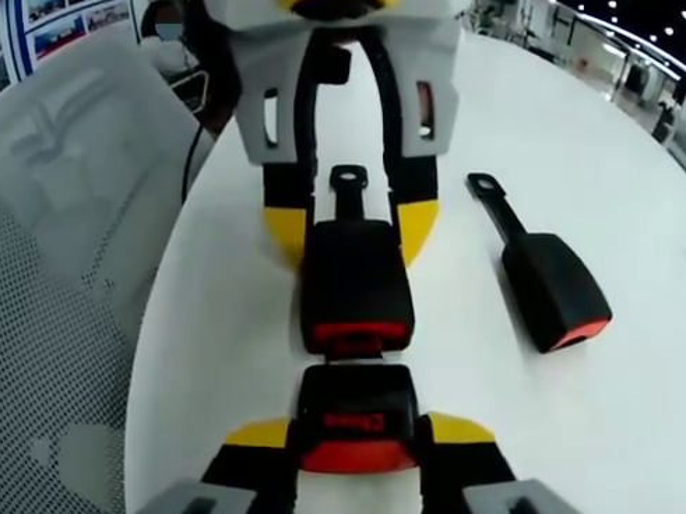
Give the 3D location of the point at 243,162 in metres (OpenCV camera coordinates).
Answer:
(-0.089, -0.086, 0.247)

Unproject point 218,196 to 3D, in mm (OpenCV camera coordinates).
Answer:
(-99, -50, 218)

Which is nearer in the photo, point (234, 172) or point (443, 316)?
point (443, 316)

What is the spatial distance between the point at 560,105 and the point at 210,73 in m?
1.447

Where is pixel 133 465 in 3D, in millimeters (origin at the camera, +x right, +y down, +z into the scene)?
(-112, 106, 96)

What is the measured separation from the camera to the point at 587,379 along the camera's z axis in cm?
11.8

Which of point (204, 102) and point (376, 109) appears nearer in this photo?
point (376, 109)

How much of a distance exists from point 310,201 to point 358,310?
0.184 feet

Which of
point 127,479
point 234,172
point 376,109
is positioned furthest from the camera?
point 376,109

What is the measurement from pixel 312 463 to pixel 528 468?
0.346 feet

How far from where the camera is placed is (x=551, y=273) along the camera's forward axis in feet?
0.441

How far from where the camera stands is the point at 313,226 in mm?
156

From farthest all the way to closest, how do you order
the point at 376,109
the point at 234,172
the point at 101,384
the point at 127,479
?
the point at 376,109
the point at 234,172
the point at 101,384
the point at 127,479

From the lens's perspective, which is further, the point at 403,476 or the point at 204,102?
the point at 204,102

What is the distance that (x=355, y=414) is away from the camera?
9.7 cm

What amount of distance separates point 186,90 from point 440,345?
1690 mm

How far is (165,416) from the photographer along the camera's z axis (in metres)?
0.115

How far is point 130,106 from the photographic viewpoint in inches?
7.38

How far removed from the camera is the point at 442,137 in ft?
0.381

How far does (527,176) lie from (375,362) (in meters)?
0.233

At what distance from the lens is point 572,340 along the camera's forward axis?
0.417 ft

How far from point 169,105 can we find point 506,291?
332mm

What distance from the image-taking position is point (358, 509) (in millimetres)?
91
